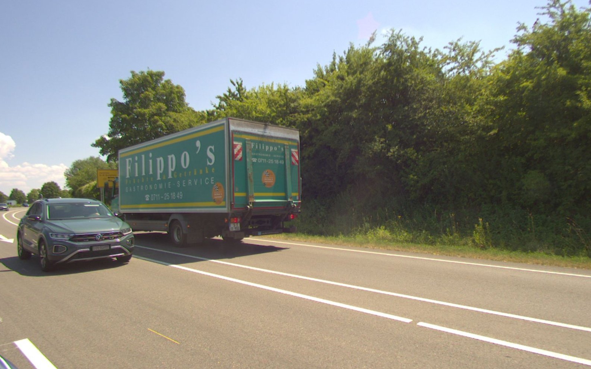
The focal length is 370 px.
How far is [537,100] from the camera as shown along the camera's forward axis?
1209cm

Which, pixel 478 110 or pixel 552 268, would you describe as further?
pixel 478 110

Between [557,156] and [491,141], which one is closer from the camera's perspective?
[557,156]

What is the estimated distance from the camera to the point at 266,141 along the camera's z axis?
896 cm

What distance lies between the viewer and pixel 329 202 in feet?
34.6

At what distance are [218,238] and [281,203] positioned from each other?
2.63m

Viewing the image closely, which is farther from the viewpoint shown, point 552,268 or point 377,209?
point 377,209

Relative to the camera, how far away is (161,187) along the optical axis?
12299mm

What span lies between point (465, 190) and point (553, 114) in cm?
356

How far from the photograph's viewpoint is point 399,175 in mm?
15439

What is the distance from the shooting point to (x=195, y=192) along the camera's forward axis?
1082cm

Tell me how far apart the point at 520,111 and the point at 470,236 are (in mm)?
4736

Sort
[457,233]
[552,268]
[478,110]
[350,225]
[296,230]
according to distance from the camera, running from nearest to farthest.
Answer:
[552,268] → [296,230] → [457,233] → [478,110] → [350,225]

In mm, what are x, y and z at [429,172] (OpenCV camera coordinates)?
(5281, -450, 14493)

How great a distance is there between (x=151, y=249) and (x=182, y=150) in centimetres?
326

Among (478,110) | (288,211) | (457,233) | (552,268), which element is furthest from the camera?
(478,110)

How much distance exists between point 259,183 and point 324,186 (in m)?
2.35

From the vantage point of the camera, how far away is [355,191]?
17.2 m

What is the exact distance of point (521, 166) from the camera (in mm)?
12170

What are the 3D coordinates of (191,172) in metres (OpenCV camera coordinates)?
(-2.99, -0.32, 10.92)

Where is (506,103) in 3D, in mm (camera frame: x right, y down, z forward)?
(7297, -2721, 12666)

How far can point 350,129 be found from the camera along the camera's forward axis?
1672 centimetres

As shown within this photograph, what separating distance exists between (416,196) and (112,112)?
28132 mm
